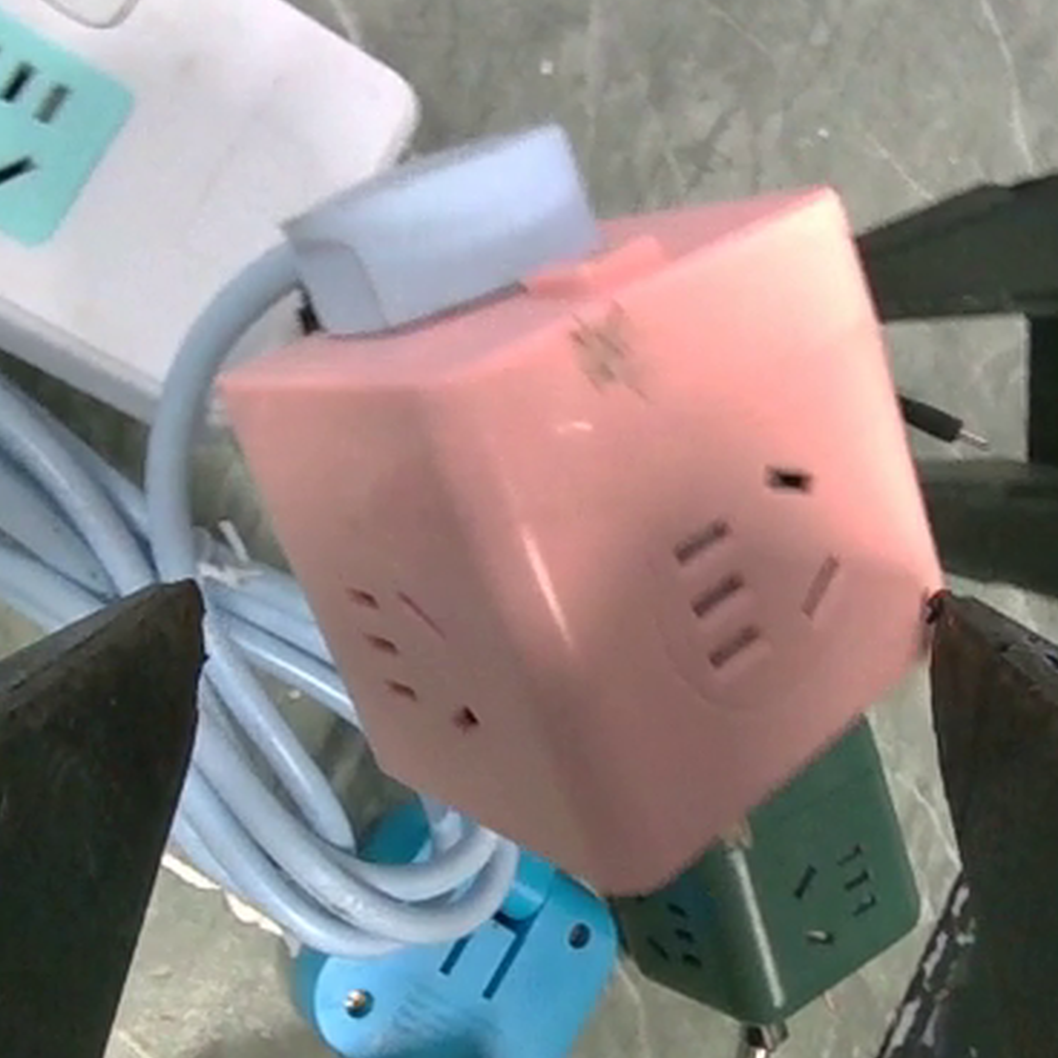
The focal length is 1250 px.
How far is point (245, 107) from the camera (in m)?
0.227
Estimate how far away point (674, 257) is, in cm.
12.8
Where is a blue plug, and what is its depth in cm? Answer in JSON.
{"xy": [461, 1013], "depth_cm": 27.5}
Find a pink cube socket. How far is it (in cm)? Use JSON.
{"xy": [587, 472], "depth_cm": 11.9}
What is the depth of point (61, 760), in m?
0.110
